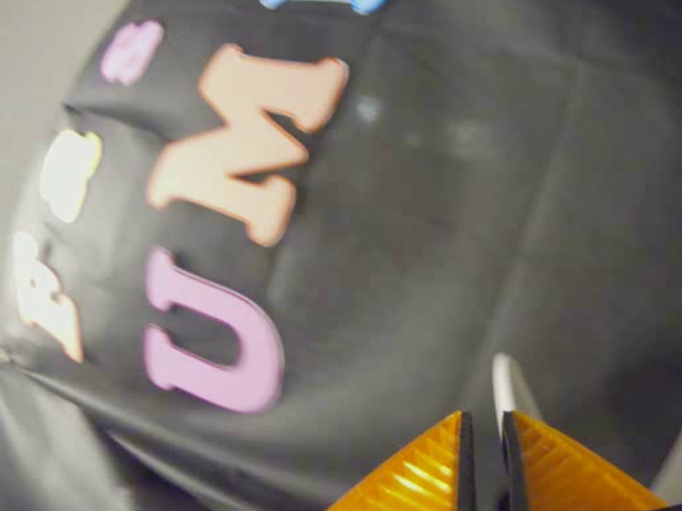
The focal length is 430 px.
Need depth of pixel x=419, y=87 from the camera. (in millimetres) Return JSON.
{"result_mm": 600}
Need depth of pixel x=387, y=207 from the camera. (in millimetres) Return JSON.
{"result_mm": 590}
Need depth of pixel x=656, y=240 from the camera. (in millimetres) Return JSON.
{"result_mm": 450}
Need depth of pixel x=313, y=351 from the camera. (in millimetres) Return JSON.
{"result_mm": 617}
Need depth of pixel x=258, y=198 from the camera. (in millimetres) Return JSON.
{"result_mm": 664}
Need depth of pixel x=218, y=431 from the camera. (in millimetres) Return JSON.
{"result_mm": 695}
